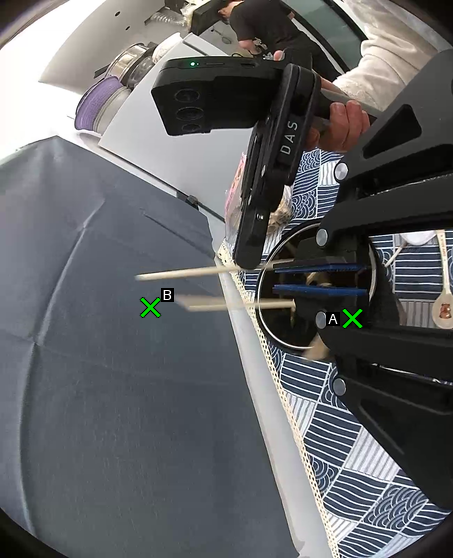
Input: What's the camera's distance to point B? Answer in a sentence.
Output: The depth at point B is 28.7 centimeters.
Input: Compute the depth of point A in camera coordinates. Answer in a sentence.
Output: Point A lies at roughly 6.6 centimeters from the camera.
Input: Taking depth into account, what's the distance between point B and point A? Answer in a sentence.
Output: Going straight from point B to point A covers 27.0 centimeters.
